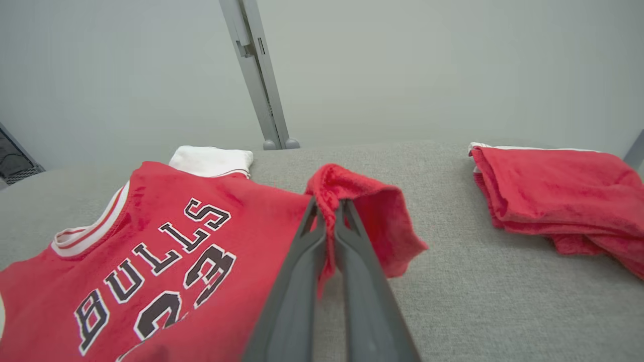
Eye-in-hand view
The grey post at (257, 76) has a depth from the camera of 24.6 in.
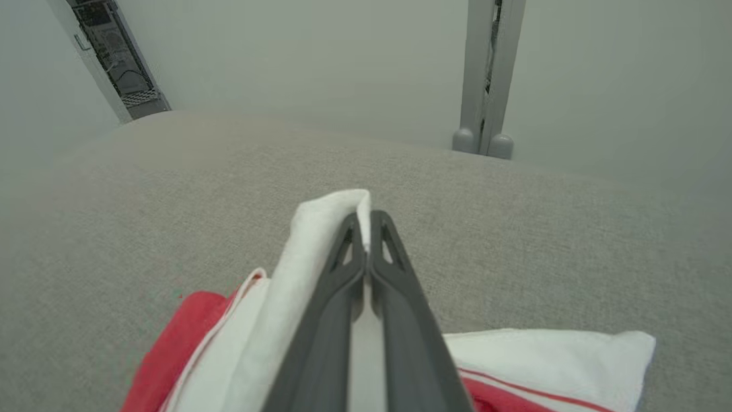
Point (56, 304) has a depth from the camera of 9.5 in.
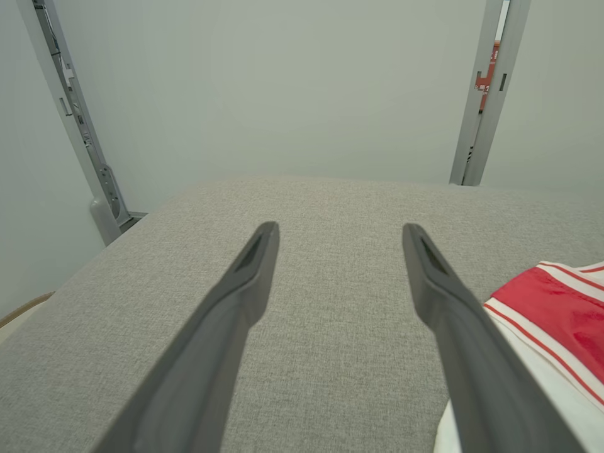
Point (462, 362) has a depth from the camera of 2.4 in.
